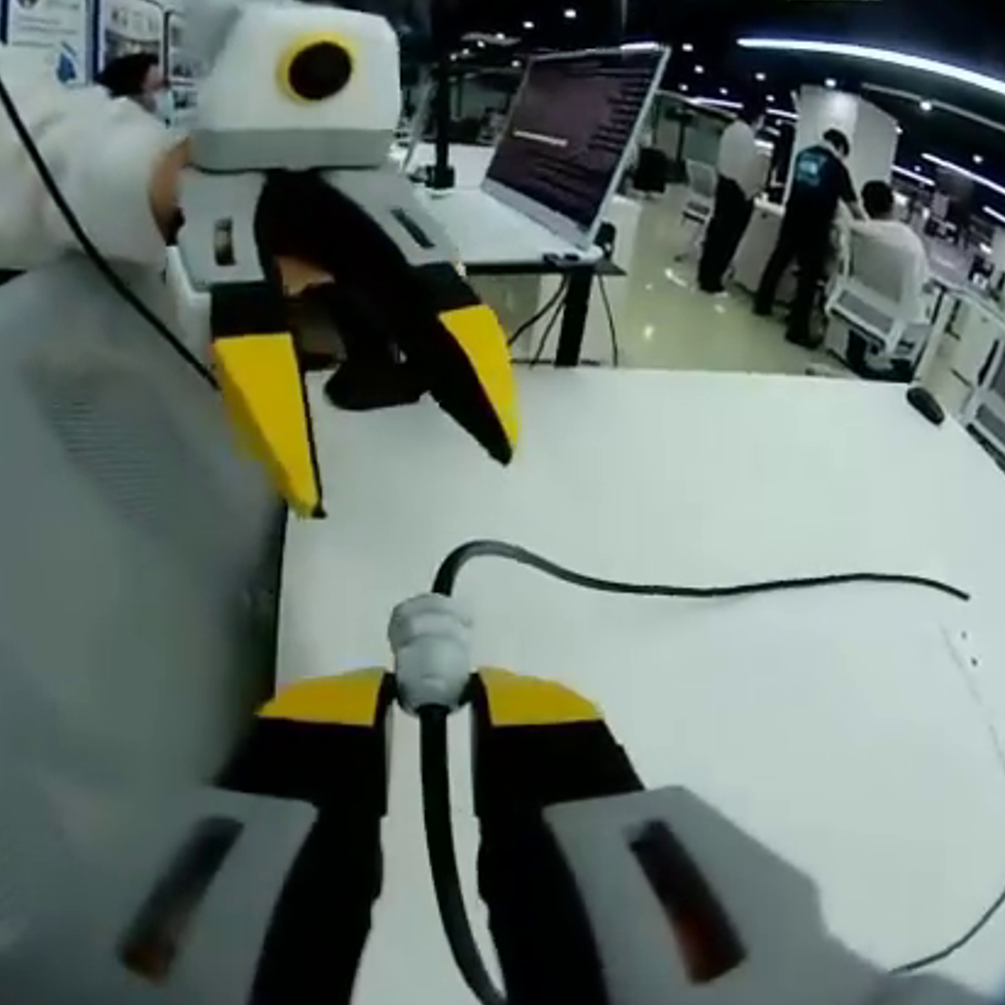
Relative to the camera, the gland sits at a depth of one hundred twenty-two millimetres.
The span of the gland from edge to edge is twenty millimetres.
